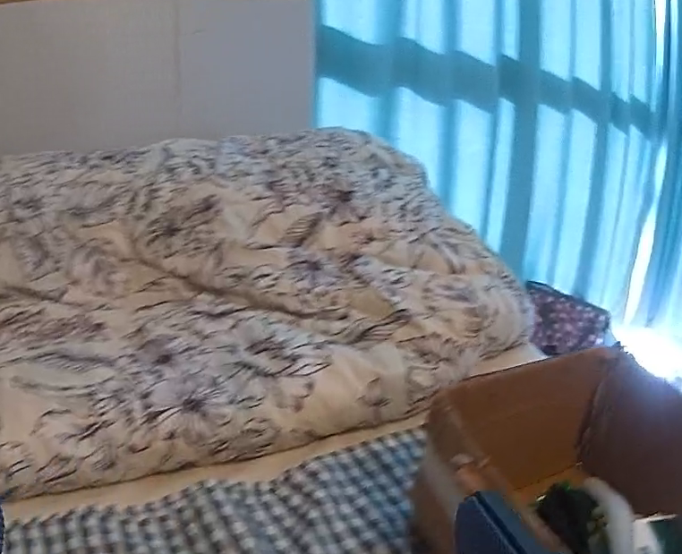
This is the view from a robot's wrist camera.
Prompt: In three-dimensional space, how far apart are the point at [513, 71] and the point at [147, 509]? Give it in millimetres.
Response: about 1665 millimetres

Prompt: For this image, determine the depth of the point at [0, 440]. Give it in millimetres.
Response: about 428 millimetres

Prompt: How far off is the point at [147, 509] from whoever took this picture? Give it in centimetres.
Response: about 45.4 centimetres

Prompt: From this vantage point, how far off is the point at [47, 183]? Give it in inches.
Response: about 30.1 inches

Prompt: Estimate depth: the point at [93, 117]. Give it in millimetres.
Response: about 1087 millimetres

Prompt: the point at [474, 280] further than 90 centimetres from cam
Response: no

